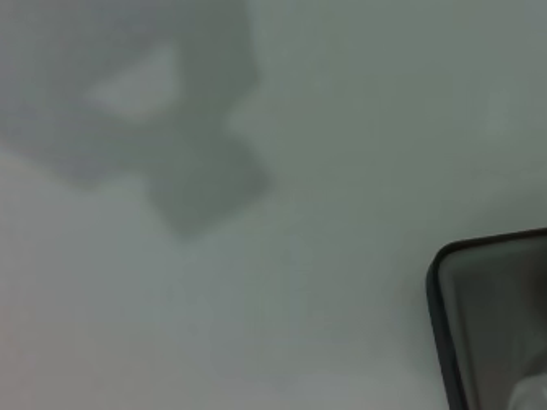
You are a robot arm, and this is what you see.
Prompt: What is the depth value of the spot at pixel (464,212)? No need to be exact.
Response: That's 251 millimeters.

Prompt: I'm wondering how far the case near (450,292) is from the spot at pixel (246,370). No need to be exact.
Response: About 52 millimeters apart.

Prompt: Depth of the case near (450,292) from the viewer? No need to be exact.
Response: The depth is 235 millimeters.

Prompt: From this vantage point, how far off is the spot at pixel (437,275)? No need to be exact.
Response: The spot at pixel (437,275) sits about 233 millimeters away.

Prompt: Based on this photo, what's the distance between the spot at pixel (227,129) and the spot at pixel (124,233)? No need to be exact.
Response: It's about 37 millimeters.

Prompt: depth from camera for the spot at pixel (124,233)
No need to be exact.
Response: Maybe 249 millimeters.

